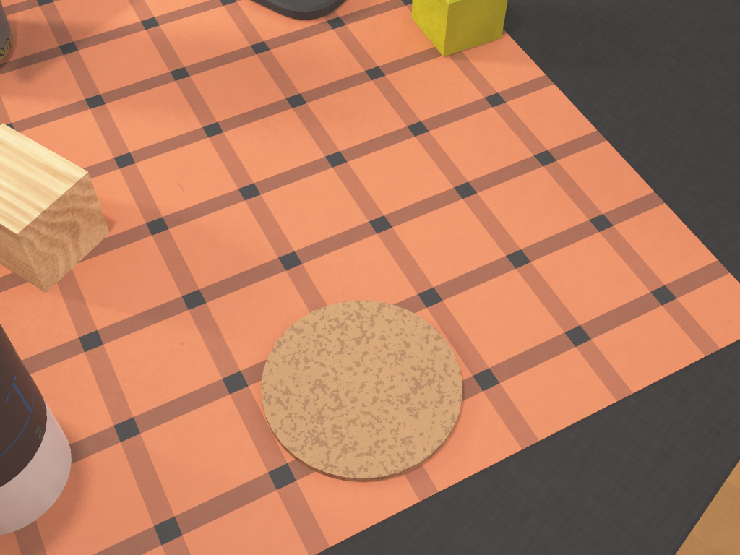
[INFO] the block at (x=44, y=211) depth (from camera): 43 centimeters
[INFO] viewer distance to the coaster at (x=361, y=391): 42 centimeters
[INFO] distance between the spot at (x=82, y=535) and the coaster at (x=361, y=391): 14 centimeters
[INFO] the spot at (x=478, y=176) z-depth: 51 centimeters
